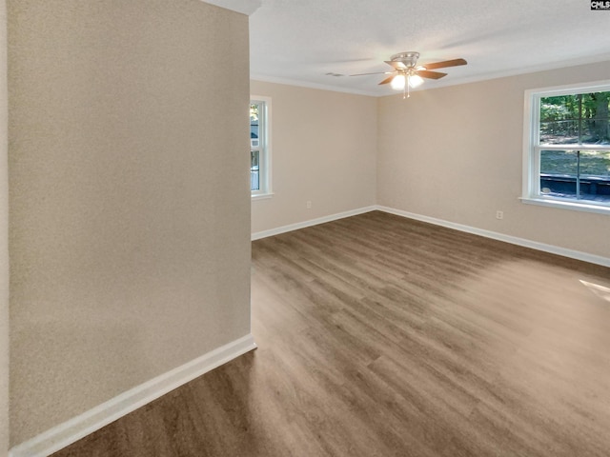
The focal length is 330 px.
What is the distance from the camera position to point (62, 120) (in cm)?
146

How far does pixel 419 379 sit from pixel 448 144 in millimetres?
4359

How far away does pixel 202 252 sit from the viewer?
201 centimetres

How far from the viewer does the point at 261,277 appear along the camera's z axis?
354cm

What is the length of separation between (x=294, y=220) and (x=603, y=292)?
392 centimetres

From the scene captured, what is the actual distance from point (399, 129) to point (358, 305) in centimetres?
422

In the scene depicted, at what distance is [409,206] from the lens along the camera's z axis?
6133 millimetres

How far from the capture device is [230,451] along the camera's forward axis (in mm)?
1530

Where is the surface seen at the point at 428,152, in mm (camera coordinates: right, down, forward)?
(2136, -1312, 5648)

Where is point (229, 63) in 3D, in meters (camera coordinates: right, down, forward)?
(-0.46, -1.01, 1.99)

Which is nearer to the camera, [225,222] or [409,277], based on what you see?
[225,222]

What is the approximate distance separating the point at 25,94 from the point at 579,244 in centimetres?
535

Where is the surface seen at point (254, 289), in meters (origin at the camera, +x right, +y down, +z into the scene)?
(-0.51, 0.61, 3.24)

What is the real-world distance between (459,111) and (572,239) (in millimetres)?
2385

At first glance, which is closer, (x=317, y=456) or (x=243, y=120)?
(x=317, y=456)

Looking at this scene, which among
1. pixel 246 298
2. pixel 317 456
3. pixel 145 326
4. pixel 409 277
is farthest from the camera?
pixel 409 277

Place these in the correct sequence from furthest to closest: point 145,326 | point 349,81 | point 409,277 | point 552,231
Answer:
1. point 349,81
2. point 552,231
3. point 409,277
4. point 145,326

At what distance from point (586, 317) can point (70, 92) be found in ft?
12.6

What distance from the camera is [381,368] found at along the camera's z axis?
6.86ft

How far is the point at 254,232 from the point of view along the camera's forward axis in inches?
197

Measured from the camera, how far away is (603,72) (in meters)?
3.64

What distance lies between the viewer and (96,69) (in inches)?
60.4

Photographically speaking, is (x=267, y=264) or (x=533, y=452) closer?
(x=533, y=452)
